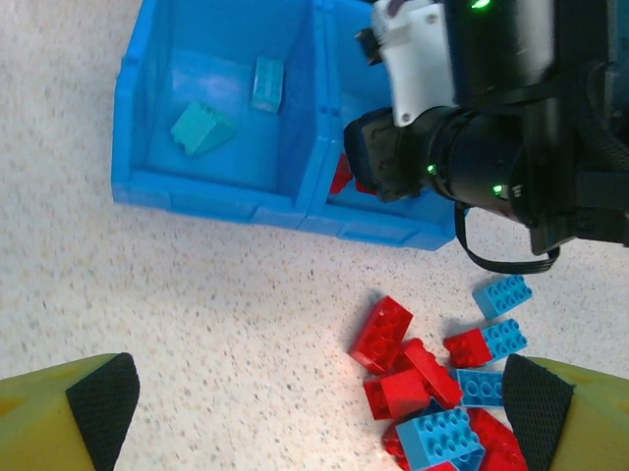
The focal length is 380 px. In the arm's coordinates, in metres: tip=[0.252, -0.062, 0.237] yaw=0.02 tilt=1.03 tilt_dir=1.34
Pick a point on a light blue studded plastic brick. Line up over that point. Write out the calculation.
Light blue studded plastic brick: at (435, 439)
Spot straight below the gripper: (205, 422)
Offset right in the picture ≈ 0.160 m
Offset up in the picture ≈ -0.009 m
Picture right, in the arm's axes = (cos(yaw), sin(yaw)) = (cos(0.02), sin(0.02)) = (1.000, 0.020)
Picture up, in the arm's axes = (-sin(yaw), cos(yaw)) = (-0.020, 1.000)
Move = offset right × picture right + offset up × picture up = 0.160 × (1.000, 0.020) + (-0.009) × (-0.020, 1.000) = (0.160, -0.006) m
Target = tip + move = (0.252, -0.062) + (0.160, -0.006) = (0.412, -0.068) m
Length of the move = √(0.160² + (-0.006)²) = 0.160 m
Lined up to begin with (within 0.02 m)? 0.160 ≥ 0.02, so no
